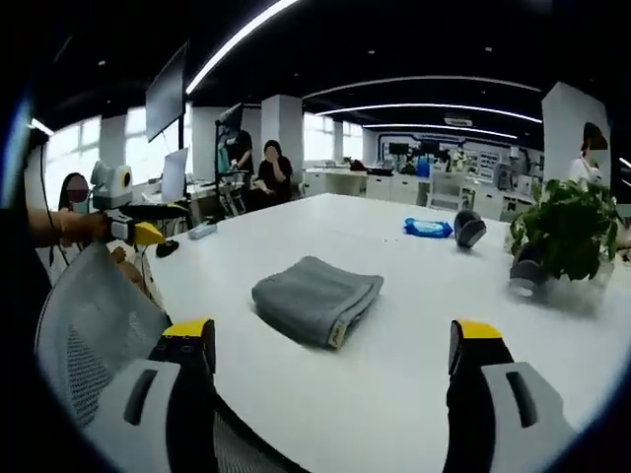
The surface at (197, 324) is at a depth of 3.5 inches.
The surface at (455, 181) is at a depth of 93.2 inches.
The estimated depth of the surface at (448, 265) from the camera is 18.5 inches.
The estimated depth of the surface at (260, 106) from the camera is 180.9 inches.
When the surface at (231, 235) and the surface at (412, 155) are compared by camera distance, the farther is the surface at (412, 155).
